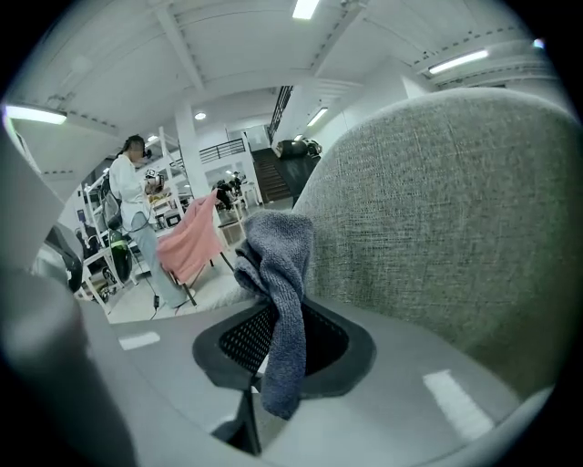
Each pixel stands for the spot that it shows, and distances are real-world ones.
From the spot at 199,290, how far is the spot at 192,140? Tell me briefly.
~2.27 meters
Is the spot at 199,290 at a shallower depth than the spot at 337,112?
Yes.
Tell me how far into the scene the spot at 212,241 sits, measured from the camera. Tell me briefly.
Maybe 1.17 meters.
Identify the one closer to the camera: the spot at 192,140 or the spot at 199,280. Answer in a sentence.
The spot at 199,280 is nearer the lens.
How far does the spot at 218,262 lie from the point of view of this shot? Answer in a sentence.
The camera is 1.76 meters from the spot at 218,262.
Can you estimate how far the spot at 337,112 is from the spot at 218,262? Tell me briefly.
About 4.73 meters apart.
